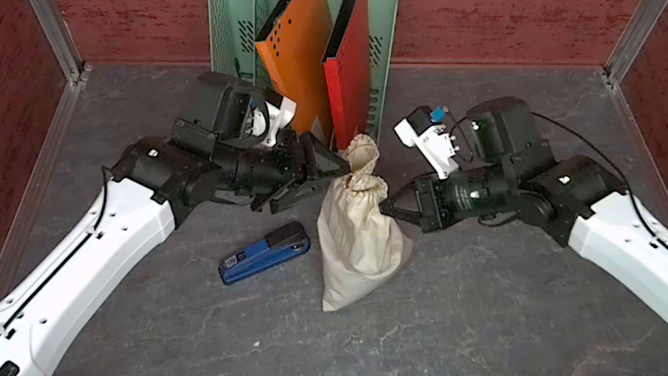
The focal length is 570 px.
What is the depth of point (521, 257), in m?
0.958
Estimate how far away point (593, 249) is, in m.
0.528
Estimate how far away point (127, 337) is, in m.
0.869
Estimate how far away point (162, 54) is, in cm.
126.0
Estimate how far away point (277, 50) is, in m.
0.863
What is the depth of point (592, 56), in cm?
126.3
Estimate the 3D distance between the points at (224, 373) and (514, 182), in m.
0.523
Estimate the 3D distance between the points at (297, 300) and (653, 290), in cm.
54.9
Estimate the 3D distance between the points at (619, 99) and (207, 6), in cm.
91.2
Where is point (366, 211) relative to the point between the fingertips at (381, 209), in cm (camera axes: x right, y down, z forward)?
-2.0, 0.1, -1.0
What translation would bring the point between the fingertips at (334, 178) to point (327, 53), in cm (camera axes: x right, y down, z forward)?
-0.8, -17.1, 9.1
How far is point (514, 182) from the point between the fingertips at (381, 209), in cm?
20.3
